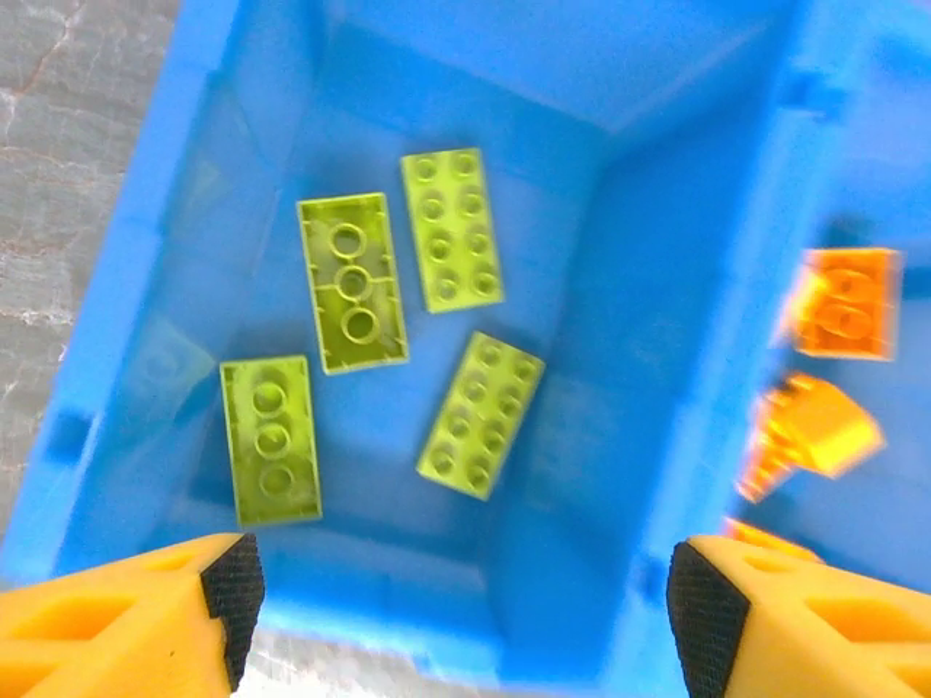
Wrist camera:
the lime green lego at (444, 182) distance from fingertips = 17.1 centimetres
the blue bin at (658, 137) distance from fingertips = 17.9 centimetres
the small lime green plastic brick at (496, 378) distance from fingertips = 14.9 centimetres
